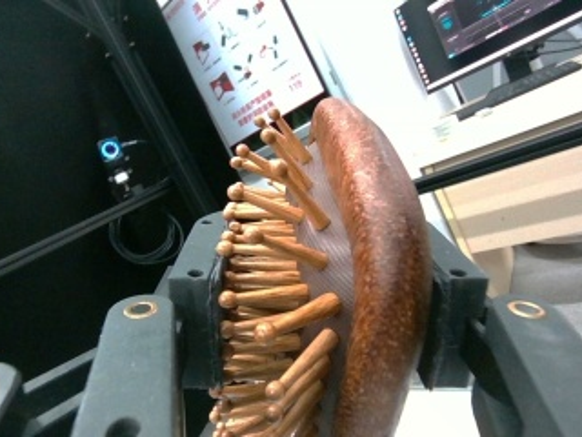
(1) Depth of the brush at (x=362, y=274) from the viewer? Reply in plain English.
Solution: The distance from the camera to the brush at (x=362, y=274) is 7.1 cm.
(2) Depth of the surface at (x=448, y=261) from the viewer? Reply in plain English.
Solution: The distance from the camera to the surface at (x=448, y=261) is 8.8 cm.
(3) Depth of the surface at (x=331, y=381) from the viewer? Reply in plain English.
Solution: The distance from the camera to the surface at (x=331, y=381) is 8.1 cm.
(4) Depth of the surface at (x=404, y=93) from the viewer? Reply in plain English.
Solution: The distance from the camera to the surface at (x=404, y=93) is 143.2 cm.
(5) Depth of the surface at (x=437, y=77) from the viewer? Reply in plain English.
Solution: The distance from the camera to the surface at (x=437, y=77) is 156.5 cm.
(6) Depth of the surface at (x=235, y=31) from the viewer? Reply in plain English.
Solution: The distance from the camera to the surface at (x=235, y=31) is 143.0 cm.
